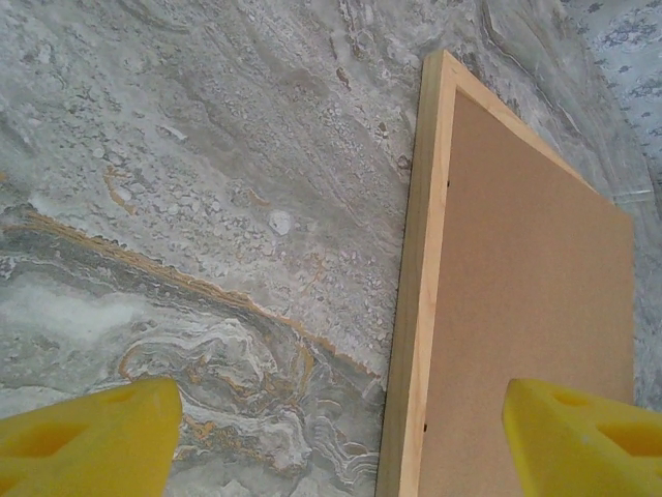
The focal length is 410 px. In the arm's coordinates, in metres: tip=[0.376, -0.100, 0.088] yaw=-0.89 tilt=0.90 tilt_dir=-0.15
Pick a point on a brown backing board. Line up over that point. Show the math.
Brown backing board: pixel (518, 280)
Going straight down, the gripper lands at: (206, 362)
Gap right in the picture ≈ 0.212 m
Gap up in the picture ≈ 0.034 m
Picture right, in the arm's axes = (cos(yaw), sin(yaw)) = (cos(-0.89), sin(-0.89)) = (0.629, -0.777)
Picture up, in the arm's axes = (-sin(yaw), cos(yaw)) = (0.777, 0.629)
Move = gap right · picture right + gap up · picture up = 0.212 · (0.629, -0.777) + 0.034 · (0.777, 0.629) = (0.160, -0.143) m
New position = tip + move = (0.376, -0.100) + (0.160, -0.143) = (0.536, -0.243) m
Length of the move = √(0.160² + (-0.143)²) = 0.215 m
Lined up to begin with (within 0.02 m)? 0.215 ≥ 0.02, so no
